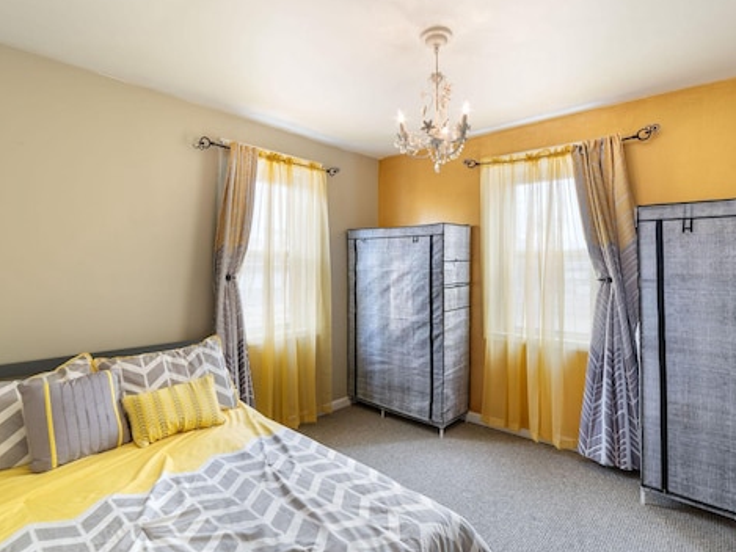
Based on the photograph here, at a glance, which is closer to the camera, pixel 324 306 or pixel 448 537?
pixel 448 537

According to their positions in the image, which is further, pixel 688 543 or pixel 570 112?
pixel 570 112

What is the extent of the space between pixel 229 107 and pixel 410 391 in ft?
8.90

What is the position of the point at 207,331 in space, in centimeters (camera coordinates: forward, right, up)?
(300, -119, -41)

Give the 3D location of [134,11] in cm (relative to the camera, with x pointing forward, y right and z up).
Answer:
(182, -109, 124)

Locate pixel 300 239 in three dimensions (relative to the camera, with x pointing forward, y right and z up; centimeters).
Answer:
(348, -59, 33)

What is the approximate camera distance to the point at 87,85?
7.84ft

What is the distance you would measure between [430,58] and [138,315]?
2435 millimetres

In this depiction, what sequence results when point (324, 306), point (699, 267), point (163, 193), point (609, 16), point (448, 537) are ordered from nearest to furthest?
point (448, 537) → point (609, 16) → point (699, 267) → point (163, 193) → point (324, 306)

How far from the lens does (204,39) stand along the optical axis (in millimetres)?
2055

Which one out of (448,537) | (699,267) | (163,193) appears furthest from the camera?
(163,193)

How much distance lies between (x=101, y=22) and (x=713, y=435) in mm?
3790

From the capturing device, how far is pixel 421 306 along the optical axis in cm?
336

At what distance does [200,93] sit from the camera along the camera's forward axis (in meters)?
2.71

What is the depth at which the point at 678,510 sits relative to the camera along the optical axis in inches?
91.3

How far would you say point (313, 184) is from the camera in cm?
354

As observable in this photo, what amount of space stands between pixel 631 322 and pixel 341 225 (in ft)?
8.34

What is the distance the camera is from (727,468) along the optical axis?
2.10 meters

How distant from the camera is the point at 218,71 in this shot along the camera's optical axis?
239cm

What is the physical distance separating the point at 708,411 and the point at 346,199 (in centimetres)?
313

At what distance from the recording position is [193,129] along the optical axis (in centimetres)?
286

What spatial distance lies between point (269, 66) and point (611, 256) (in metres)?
2.56

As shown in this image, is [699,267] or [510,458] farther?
[510,458]
